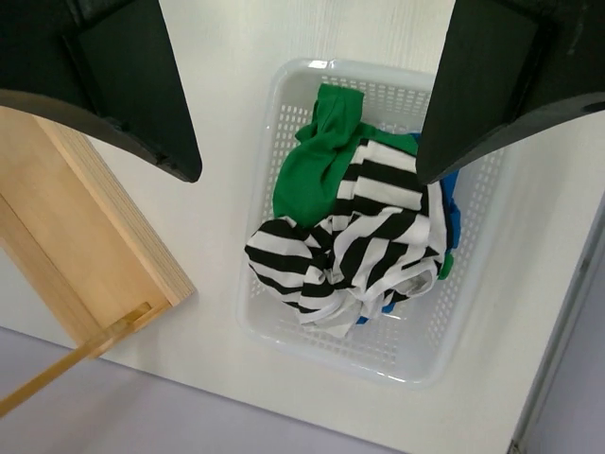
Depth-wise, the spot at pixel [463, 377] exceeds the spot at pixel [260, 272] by 10.5 cm.
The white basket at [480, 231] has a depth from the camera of 38.8 cm.
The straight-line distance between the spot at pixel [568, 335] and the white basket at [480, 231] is 25.1 cm.
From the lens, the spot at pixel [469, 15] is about 10.0 cm away.
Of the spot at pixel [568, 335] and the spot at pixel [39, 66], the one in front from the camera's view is the spot at pixel [39, 66].
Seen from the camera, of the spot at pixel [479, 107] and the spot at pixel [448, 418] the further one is the spot at pixel [448, 418].
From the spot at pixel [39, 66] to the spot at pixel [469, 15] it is 10.3 cm.
